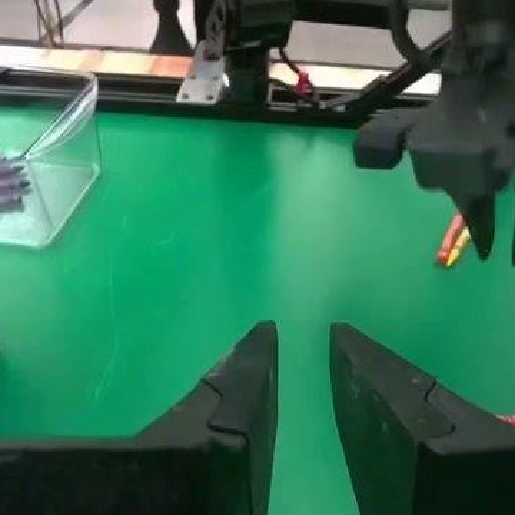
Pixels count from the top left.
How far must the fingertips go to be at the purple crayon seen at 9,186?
approx 45.0 centimeters

